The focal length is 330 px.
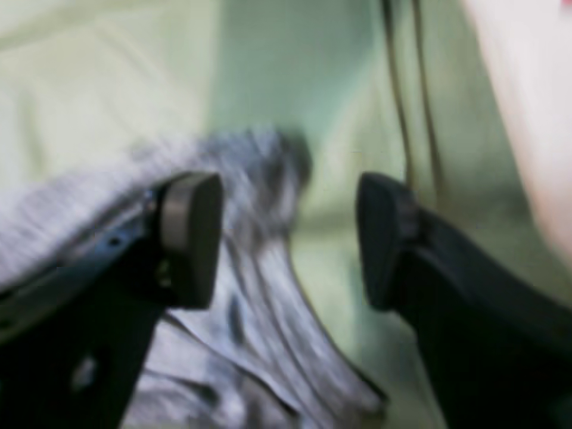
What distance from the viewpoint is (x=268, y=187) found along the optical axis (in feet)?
0.607

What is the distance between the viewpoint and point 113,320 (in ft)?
0.229

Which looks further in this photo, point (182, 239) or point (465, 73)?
point (465, 73)

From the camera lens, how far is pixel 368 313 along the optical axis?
154mm

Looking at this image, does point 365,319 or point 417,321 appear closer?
point 417,321

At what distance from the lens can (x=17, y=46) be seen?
335 millimetres

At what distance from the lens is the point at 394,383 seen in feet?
0.469

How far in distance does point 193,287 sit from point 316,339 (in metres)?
0.089

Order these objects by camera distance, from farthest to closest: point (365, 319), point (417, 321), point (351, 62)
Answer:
point (351, 62) → point (365, 319) → point (417, 321)

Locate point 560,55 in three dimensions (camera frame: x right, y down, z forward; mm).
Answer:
(147, -85, 173)

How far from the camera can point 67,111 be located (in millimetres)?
277

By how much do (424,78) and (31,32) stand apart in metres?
0.390

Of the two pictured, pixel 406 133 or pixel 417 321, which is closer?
pixel 417 321

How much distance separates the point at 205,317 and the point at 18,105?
11.34 inches

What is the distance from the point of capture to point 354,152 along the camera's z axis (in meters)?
0.184

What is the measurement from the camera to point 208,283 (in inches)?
3.70

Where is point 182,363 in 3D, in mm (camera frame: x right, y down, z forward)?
(-55, 79, 173)

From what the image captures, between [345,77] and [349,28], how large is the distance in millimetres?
39

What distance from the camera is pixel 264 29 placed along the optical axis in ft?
0.781

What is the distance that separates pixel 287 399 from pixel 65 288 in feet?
0.404

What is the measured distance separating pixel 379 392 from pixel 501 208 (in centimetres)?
10.2

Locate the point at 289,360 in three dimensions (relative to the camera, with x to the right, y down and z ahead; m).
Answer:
(0.002, 0.070, 0.158)

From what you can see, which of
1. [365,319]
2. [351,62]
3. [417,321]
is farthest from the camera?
[351,62]
